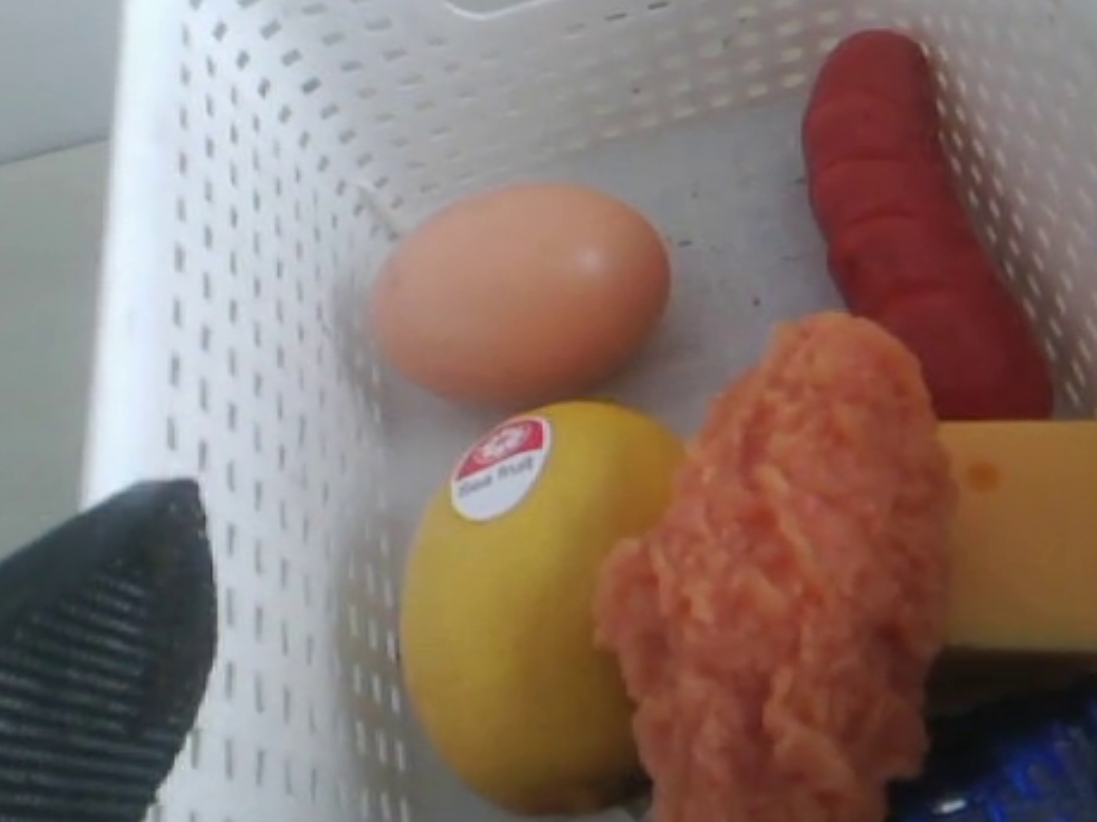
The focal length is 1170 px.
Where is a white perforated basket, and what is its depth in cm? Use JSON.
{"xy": [256, 218], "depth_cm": 21.0}
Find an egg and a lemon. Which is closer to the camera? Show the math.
Egg: pixel (522, 287), depth ≈ 21.6 cm
Lemon: pixel (522, 622), depth ≈ 16.0 cm
Compare the depths: 16.0 < 21.6
Closer to the camera: lemon
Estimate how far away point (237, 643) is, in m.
0.16
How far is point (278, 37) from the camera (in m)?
0.23
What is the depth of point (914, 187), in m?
0.22
